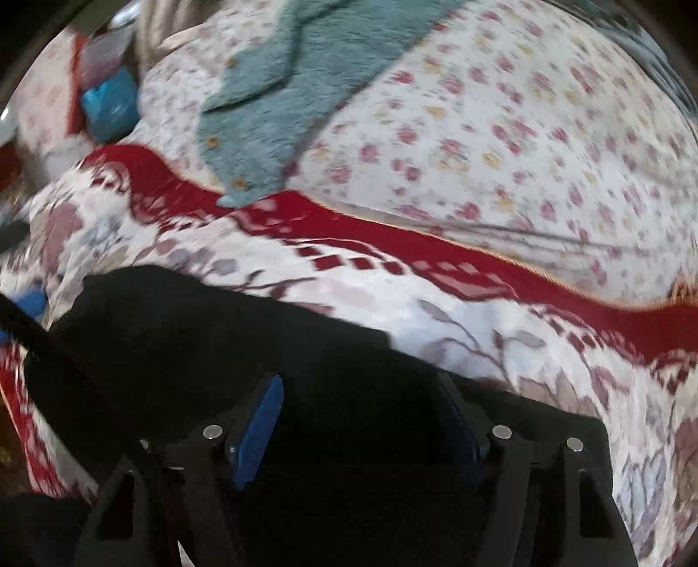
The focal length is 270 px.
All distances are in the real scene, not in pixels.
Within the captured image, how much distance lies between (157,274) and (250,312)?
10.0 centimetres

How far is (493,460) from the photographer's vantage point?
64mm

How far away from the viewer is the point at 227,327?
15.2 cm

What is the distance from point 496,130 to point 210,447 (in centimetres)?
44.1

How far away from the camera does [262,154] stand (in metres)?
0.335

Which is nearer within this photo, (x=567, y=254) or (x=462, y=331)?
(x=462, y=331)

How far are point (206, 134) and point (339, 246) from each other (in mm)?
364

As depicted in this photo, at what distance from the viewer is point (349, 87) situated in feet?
0.973

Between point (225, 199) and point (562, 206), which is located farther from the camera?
point (225, 199)

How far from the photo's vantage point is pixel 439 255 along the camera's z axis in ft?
0.979

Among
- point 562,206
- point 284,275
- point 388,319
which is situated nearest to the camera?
point 388,319

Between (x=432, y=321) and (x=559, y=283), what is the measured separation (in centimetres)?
26.5

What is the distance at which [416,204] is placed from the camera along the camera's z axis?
0.338 m

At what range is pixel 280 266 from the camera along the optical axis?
244 mm

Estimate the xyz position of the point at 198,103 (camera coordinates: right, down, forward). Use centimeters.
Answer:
(-31.6, -42.8, 36.4)

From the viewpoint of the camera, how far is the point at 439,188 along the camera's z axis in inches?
12.60

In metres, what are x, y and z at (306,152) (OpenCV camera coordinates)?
(-0.067, -0.236, 0.349)

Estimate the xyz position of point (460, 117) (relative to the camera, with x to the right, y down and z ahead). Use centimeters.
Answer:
(15.4, -27.1, 28.5)

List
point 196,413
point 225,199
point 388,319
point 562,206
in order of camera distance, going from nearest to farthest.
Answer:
1. point 196,413
2. point 388,319
3. point 562,206
4. point 225,199

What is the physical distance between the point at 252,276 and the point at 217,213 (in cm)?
19.9

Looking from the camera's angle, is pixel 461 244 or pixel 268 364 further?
pixel 461 244

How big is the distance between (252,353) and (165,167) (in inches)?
20.00

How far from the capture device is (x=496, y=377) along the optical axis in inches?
6.75
